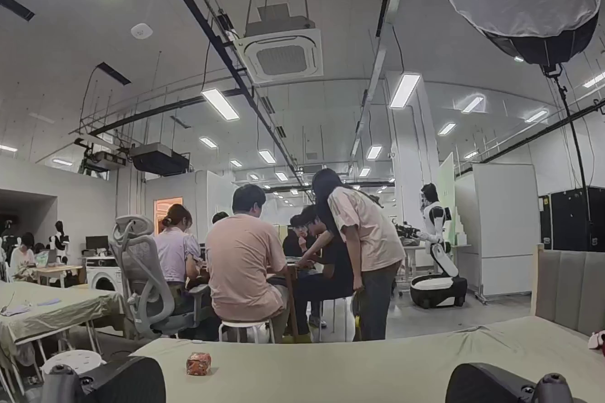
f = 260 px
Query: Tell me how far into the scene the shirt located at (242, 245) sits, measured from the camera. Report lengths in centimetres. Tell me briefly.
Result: From the lens, the shirt located at (242, 245) is about 145.1 centimetres away.
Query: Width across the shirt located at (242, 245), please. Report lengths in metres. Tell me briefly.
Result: For the shirt located at (242, 245), the width is 0.466 metres.
